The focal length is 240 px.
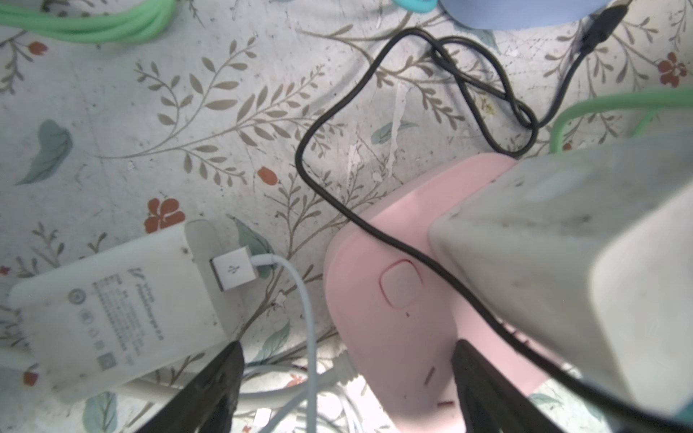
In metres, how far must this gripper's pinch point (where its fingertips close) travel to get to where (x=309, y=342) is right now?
0.026

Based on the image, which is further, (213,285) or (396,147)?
(396,147)

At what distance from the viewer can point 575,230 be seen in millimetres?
45

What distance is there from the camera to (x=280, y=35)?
0.110 metres

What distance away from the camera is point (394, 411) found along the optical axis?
9.5 centimetres

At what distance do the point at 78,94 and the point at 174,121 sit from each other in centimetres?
3.8

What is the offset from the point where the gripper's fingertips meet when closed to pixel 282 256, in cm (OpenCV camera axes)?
(-3.0, -3.3, 2.2)

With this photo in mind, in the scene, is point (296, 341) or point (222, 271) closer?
point (222, 271)

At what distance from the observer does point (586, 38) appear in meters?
0.127

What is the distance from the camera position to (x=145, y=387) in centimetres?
10.9

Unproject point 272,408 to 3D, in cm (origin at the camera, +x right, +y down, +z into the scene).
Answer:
(-3.7, 8.9, 11.9)

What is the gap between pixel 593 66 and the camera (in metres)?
0.132

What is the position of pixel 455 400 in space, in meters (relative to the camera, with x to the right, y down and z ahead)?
(0.044, 0.069, 0.097)

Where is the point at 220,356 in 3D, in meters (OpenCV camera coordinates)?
(-0.043, 0.045, 0.083)

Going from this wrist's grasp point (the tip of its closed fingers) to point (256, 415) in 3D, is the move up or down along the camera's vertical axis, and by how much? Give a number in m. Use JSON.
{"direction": "down", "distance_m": 0.040}

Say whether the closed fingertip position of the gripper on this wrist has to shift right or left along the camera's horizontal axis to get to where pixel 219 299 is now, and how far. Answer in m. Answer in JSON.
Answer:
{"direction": "left", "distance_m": 0.049}

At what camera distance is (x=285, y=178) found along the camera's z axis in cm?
11.4

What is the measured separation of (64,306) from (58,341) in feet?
0.038

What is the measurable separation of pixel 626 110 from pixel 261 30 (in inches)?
7.82

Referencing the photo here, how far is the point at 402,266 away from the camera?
92 mm

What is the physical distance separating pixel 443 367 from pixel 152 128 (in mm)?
153

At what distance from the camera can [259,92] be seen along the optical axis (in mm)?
110

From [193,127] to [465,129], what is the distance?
0.130 m

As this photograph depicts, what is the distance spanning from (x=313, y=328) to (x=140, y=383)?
0.080 metres
